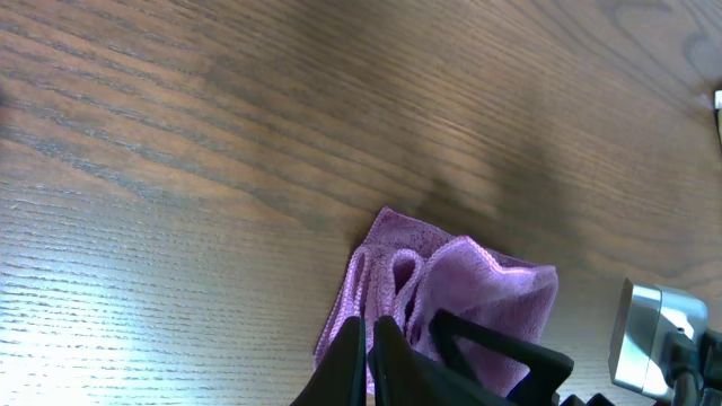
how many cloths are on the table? there is one cloth.
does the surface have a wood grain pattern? yes, it has a wood grain pattern.
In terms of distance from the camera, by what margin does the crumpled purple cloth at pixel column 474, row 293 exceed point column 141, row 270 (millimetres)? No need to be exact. 51
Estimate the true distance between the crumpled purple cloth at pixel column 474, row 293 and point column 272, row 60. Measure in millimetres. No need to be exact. 190
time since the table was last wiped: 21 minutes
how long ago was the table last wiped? it was last wiped 21 minutes ago.
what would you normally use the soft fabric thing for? wiping and cleaning surfaces
